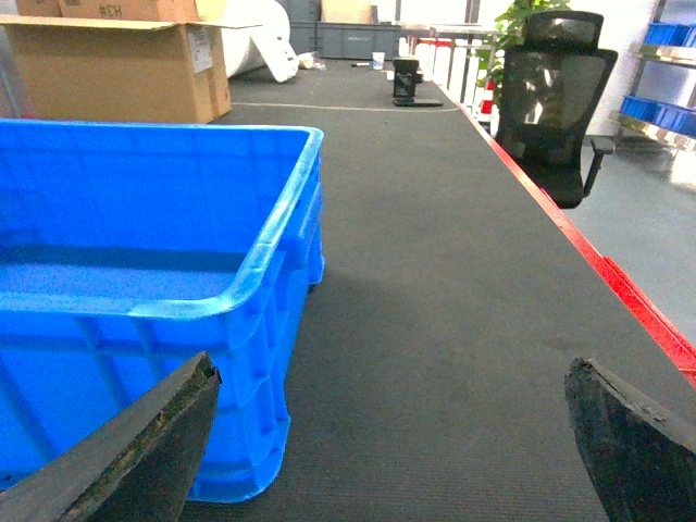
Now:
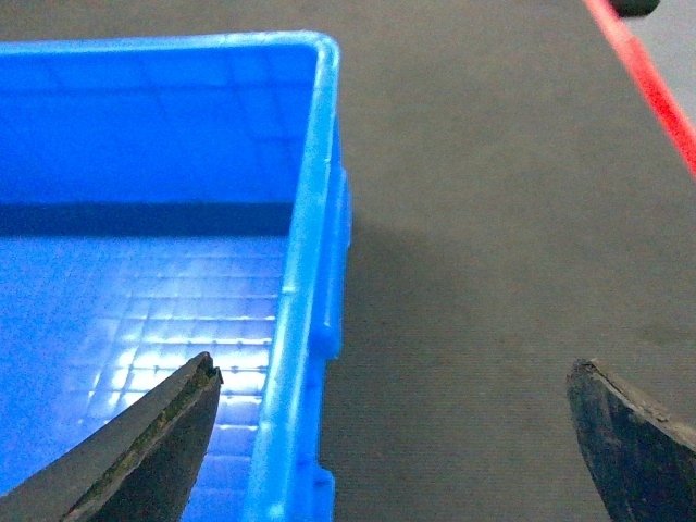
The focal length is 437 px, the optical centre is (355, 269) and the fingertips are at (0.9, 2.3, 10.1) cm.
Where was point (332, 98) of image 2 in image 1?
[313, 157]
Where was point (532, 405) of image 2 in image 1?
[458, 383]
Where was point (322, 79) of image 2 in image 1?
[309, 146]
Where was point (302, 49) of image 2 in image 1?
[300, 133]
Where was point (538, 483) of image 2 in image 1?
[461, 433]
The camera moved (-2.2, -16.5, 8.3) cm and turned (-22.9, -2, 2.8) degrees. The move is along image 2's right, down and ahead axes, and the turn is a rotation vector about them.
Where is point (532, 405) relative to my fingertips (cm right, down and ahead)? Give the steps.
In image 1: (458, 383)
Lens distortion: small
Corrected for the turn = (458, 383) rotated by (22.9, 2, -2.8) degrees = (473, 200)
Disparity in y = 200 - 405 = -205 px
Pixels from centre = 200 - 269 = -69 px
Depth = (focal length × move down - pixels from centre × move ahead) / disparity = (437 × (-16.5) - (-69) × 8.3) / (-205) = (-7210.5 - (-572.7)) / (-205) = -6637.8 / (-205) = 32.4 cm
Right of the camera = (x - centre x) × depth / focal length = (532 - 355) × 32.4 / 437 = 13.1 cm
Down from the camera = (y - centre y) × depth / focal length = (405 - 269) × 32.4 / 437 = 10.1 cm
From the fingertips = (right, down, depth) - fingertips = (13.1, 10.1, 32.4) - (0.9, 2.3, 10.1) = (12.2, 7.8, 22.3) cm
Is that point where the fingertips would close? no
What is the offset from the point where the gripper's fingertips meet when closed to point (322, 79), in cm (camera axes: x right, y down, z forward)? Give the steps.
In image 1: (309, 146)
Lens distortion: small
Corrected for the turn = (309, 146) rotated by (22.9, 2, -2.8) degrees = (304, -76)
Disparity in y = -76 - 79 = -155 px
Pixels from centre = -76 - 269 = -345 px
Depth = (focal length × move down - pixels from centre × move ahead) / disparity = (437 × (-16.5) - (-345) × 8.3) / (-155) = (-7210.5 - (-2863.5)) / (-155) = -4347 / (-155) = 28.0 cm
Right of the camera = (x - centre x) × depth / focal length = (322 - 355) × 28.0 / 437 = -2.1 cm
Down from the camera = (y - centre y) × depth / focal length = (79 - 269) × 28.0 / 437 = -12.2 cm
From the fingertips = (right, down, depth) - fingertips = (-2.1, -12.2, 28.0) - (0.9, 2.3, 10.1) = (-3.0, -14.5, 17.9) cm
Is that point where the fingertips would close? no
